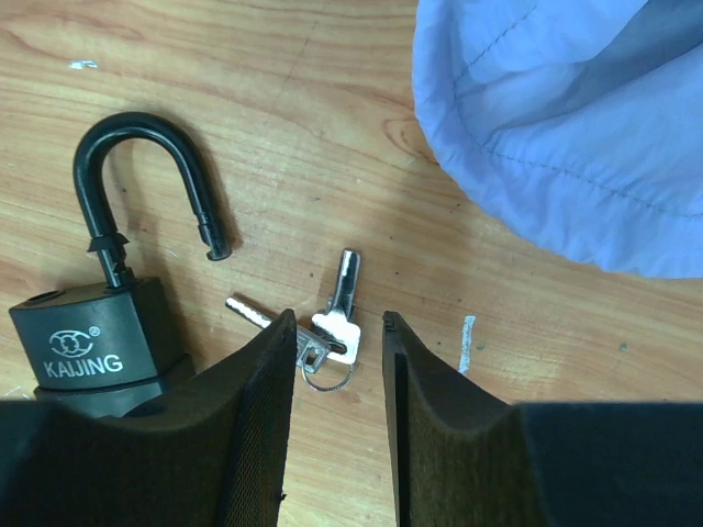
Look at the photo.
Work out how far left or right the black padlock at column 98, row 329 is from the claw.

left by 7.9 cm

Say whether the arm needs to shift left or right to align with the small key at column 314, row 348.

left

